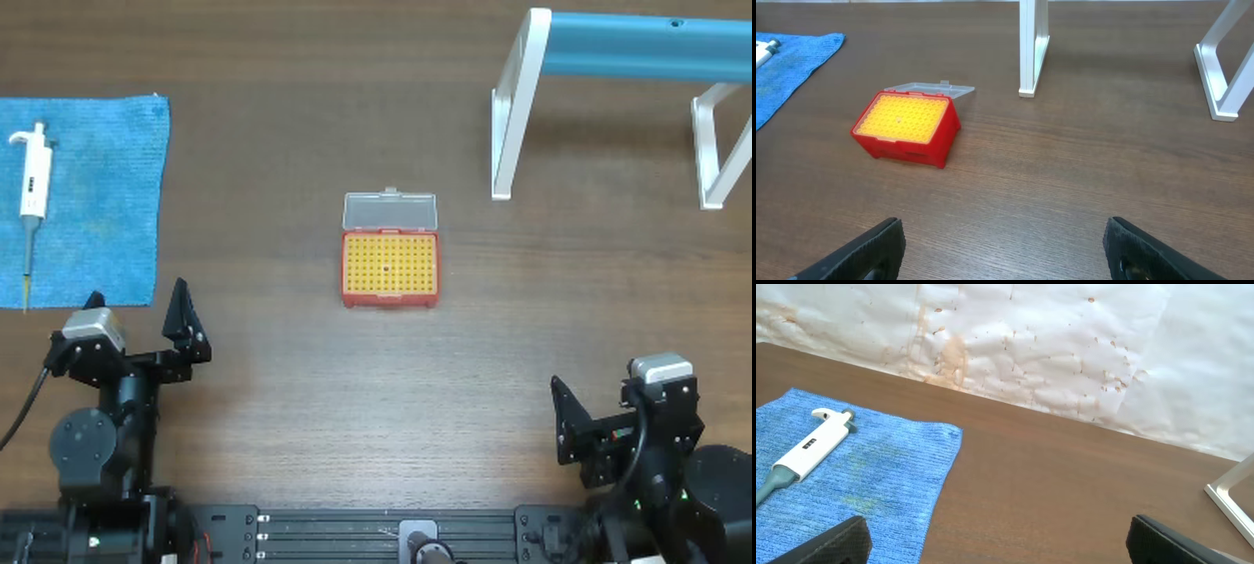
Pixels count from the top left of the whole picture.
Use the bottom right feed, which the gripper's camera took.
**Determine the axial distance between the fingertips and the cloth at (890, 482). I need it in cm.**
19.0 cm ahead.

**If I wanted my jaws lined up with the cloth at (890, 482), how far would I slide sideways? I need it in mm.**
138 mm left, approximately.

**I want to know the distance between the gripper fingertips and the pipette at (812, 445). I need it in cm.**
Close to 31.8 cm.

